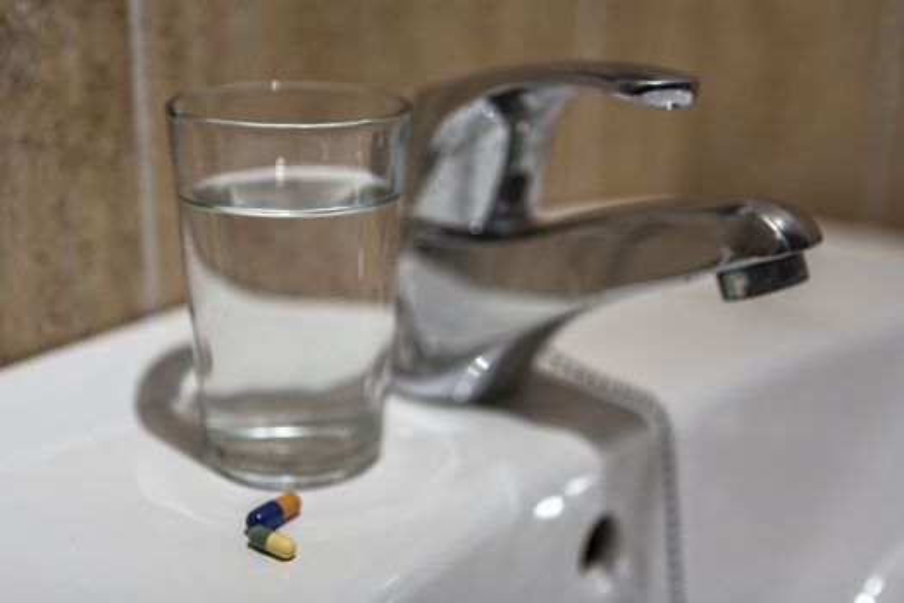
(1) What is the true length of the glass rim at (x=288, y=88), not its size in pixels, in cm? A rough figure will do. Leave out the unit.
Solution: 7
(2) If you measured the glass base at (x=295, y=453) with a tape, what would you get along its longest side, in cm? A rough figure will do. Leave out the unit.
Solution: 5
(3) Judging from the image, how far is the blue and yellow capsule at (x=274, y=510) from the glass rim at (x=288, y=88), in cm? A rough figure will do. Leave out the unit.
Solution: 14
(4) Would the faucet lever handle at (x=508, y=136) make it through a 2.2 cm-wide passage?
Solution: No.
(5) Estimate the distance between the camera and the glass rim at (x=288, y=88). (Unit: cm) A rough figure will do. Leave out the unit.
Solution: 61
